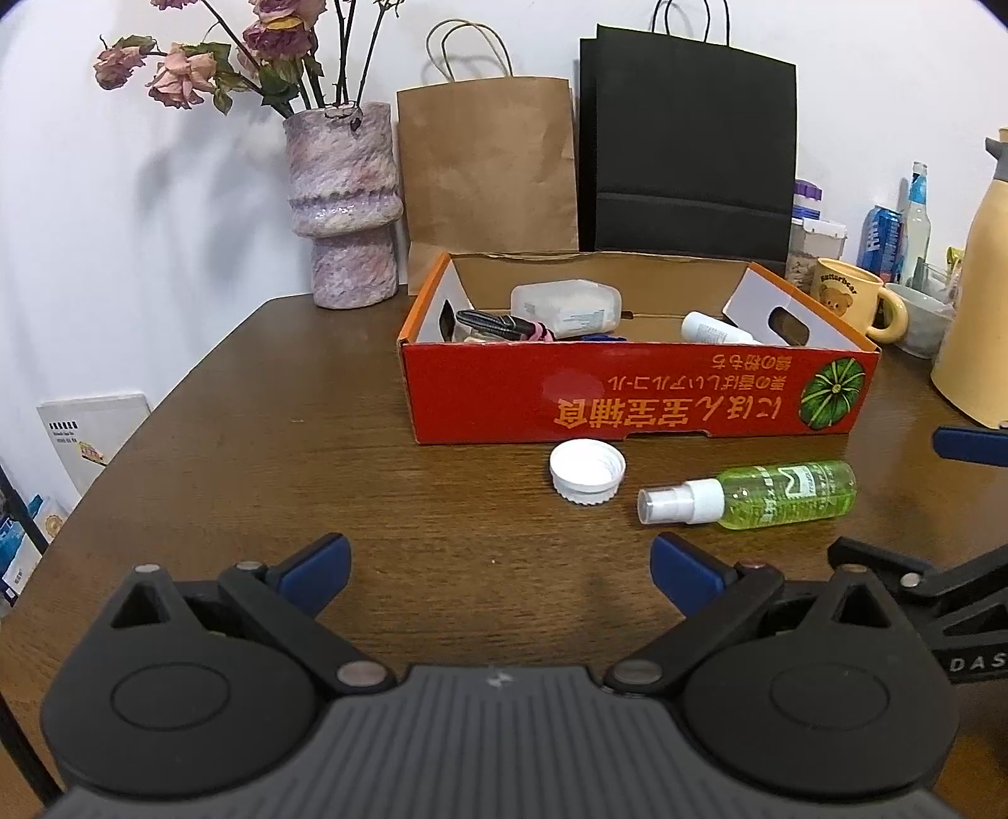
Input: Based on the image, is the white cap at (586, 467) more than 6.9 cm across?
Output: No
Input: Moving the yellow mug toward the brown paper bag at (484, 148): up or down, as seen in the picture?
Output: Up
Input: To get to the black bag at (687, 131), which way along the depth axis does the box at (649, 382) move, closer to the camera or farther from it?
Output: Farther
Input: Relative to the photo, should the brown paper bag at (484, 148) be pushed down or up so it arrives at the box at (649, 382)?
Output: Down
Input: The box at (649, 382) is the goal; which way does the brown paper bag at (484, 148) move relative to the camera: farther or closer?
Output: Closer
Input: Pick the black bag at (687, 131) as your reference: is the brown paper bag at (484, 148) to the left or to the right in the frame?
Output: Left
